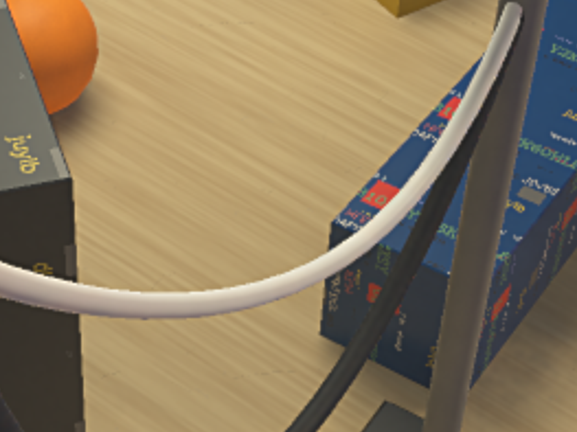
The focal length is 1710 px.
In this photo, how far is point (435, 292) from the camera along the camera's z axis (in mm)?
704

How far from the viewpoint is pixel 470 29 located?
3.050 ft

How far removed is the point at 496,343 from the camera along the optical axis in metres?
0.75

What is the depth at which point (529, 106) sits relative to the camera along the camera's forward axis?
2.539 feet

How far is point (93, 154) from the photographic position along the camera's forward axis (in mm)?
842

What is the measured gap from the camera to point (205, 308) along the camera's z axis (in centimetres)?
38.6

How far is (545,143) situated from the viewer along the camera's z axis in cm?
75.6

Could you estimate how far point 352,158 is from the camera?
2.788 feet

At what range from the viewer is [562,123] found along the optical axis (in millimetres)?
766
